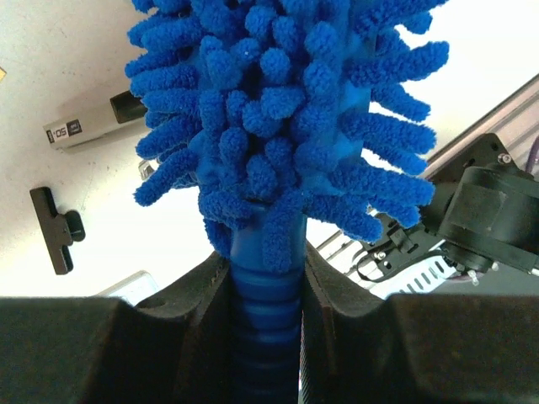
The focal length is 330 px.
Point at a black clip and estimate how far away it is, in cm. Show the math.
Pixel: (61, 229)
Opposite edges: (43, 233), (81, 221)
Size in the image = sqrt((81 - 43)^2 + (233 - 221)^2) = 40 px
Physical size: about 4.2 cm
Distance from the camera = focal length * physical size / size in the image = 330 * 4.2 / 40 = 34.6 cm
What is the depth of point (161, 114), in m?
0.103
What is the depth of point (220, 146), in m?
0.088
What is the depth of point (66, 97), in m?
0.353
